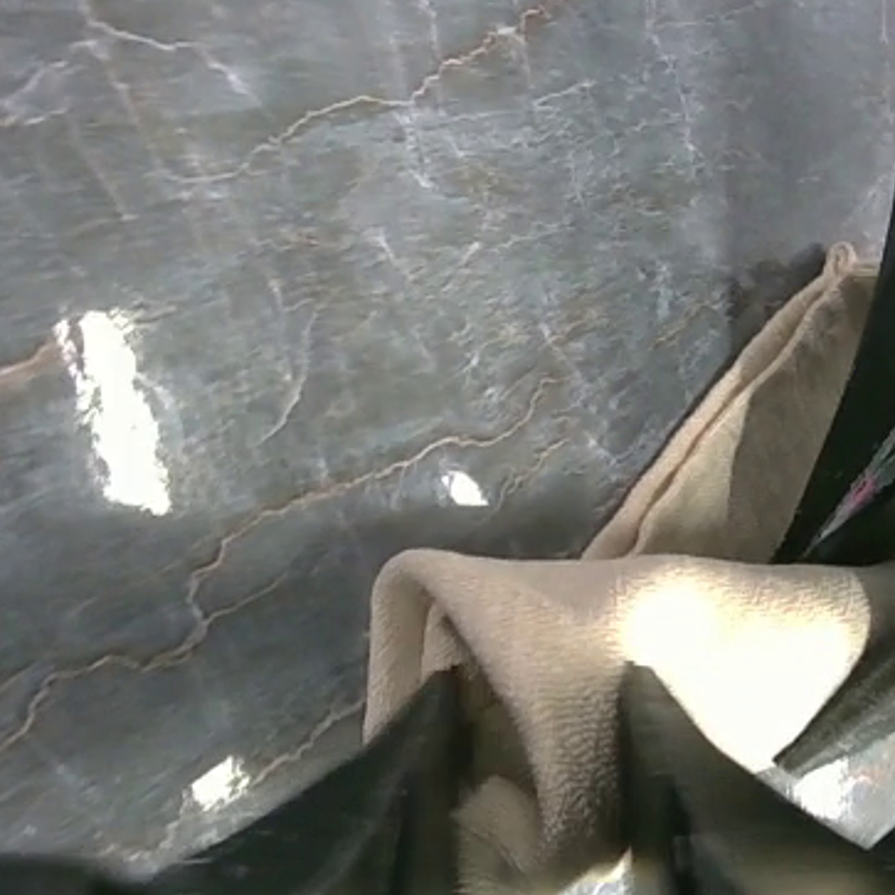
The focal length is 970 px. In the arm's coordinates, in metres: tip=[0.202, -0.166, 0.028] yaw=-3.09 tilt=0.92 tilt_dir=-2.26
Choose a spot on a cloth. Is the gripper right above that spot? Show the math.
Cloth: pixel (676, 592)
Spot straight below the gripper: (447, 653)
Gap right in the image: about 0.024 m
Gap up in the image: about 0.013 m
Image right, in the arm's axes = (cos(yaw), sin(yaw)) = (cos(-3.09), sin(-3.09)) = (-0.999, -0.052)
Image up, in the arm's axes = (-sin(yaw), cos(yaw)) = (0.052, -0.999)
Move = gap right * image right + gap up * image up = 0.024 * (-0.999, -0.052) + 0.013 * (0.052, -0.999) = (-0.023, -0.014) m
Goal = tip + move = (0.202, -0.166) + (-0.023, -0.014) = (0.179, -0.180) m
Distance to move = sqrt((-0.023)^2 + (-0.014)^2) = 0.027 m
Lined up (within 0.02 m)? 0.027 >= 0.02, so no
